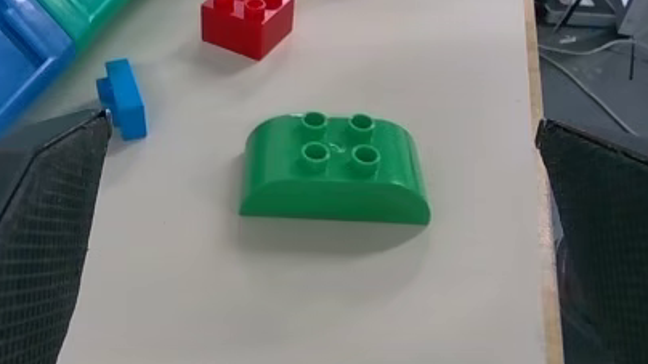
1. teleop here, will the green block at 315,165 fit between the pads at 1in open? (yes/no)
no
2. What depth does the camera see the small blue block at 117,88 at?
9.4in
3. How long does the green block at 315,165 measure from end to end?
2.3in
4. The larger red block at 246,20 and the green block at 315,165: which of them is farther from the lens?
the larger red block
